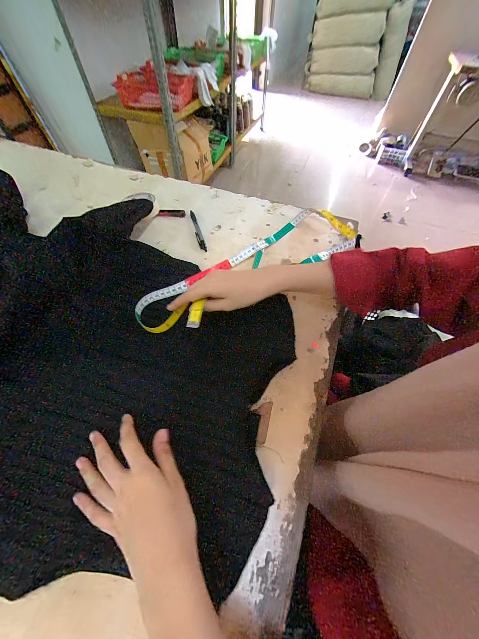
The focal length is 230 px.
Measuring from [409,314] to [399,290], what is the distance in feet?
0.12

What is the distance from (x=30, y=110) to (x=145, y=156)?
2.414 ft

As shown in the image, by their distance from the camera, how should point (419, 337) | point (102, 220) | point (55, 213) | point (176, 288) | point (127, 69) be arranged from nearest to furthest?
point (419, 337) → point (176, 288) → point (102, 220) → point (55, 213) → point (127, 69)

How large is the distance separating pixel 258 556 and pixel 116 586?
13.8 cm

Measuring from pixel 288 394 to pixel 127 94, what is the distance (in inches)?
63.57

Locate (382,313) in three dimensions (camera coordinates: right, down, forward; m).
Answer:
(0.209, -0.009, 0.330)

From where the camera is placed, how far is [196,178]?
1611 millimetres

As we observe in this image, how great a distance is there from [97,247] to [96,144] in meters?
1.60

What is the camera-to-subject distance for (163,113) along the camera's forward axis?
3.720ft

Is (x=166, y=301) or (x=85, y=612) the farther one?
(x=166, y=301)

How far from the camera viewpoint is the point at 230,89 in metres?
1.89

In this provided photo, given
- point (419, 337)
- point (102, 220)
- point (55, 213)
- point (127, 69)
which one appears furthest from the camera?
point (127, 69)

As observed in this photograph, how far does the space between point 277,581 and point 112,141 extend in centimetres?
201.4

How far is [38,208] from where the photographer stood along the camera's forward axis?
0.53 metres

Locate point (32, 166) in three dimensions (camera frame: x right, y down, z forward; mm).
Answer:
(-552, -408, 602)

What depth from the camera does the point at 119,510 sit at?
0.21m

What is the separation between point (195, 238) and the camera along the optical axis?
0.48 m

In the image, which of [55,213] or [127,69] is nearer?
[55,213]

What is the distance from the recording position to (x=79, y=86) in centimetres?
122.9

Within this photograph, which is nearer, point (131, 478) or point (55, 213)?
point (131, 478)

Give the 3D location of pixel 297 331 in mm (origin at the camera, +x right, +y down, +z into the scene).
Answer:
(95, 20, 371)

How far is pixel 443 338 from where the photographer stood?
0.29m

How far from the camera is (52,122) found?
1420 mm
